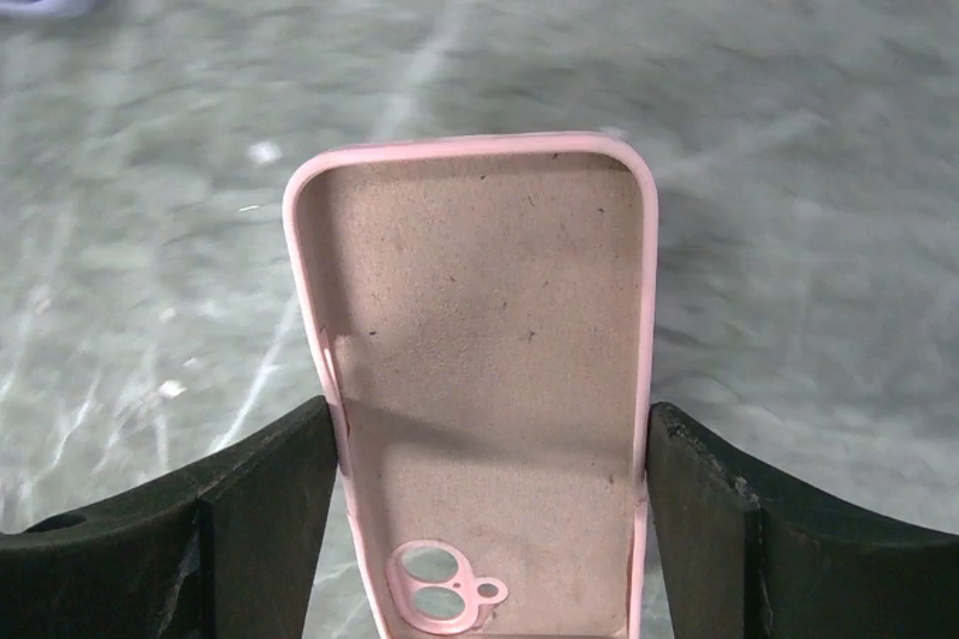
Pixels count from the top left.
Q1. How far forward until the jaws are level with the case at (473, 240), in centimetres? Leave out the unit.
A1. 1.4

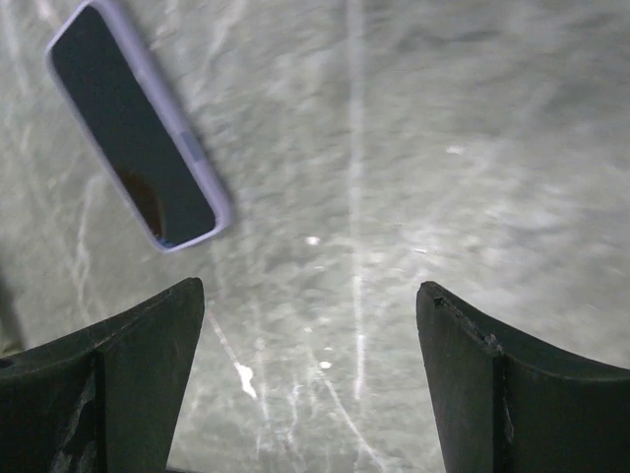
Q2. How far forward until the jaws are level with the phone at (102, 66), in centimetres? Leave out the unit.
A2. 15.9

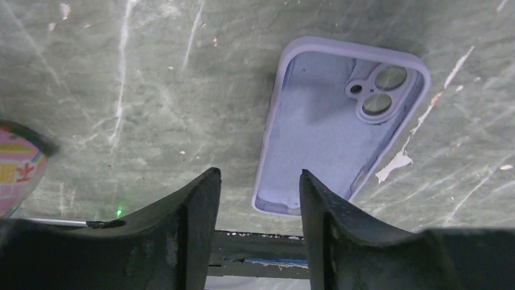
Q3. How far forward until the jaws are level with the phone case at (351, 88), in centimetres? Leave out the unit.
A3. 3.7

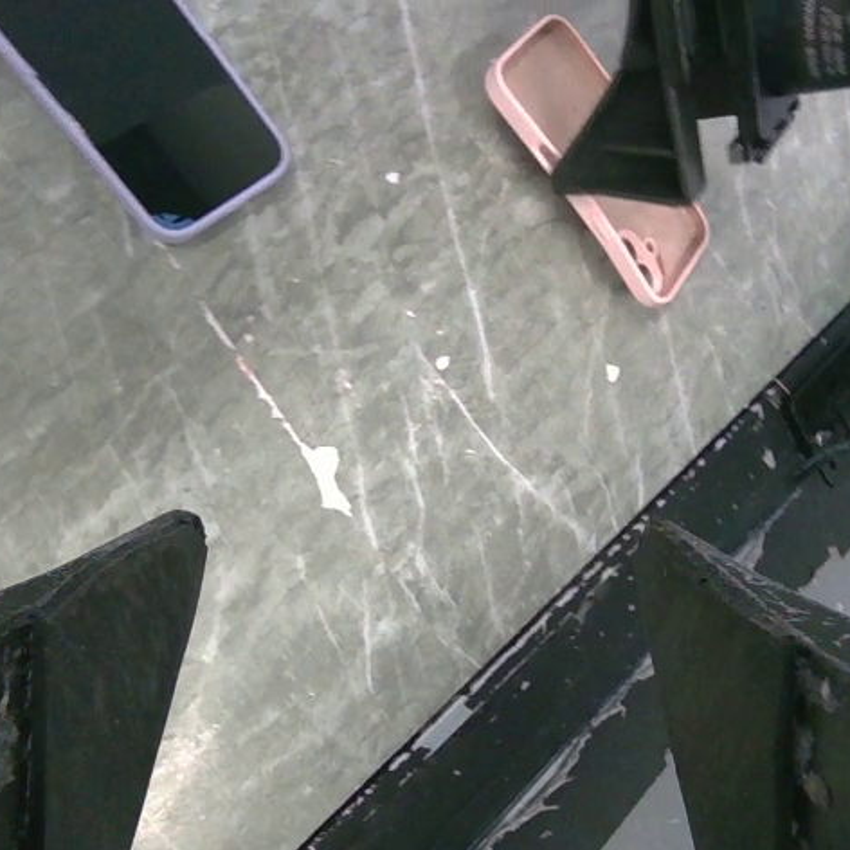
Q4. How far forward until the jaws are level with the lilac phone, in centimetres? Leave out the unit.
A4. 23.8

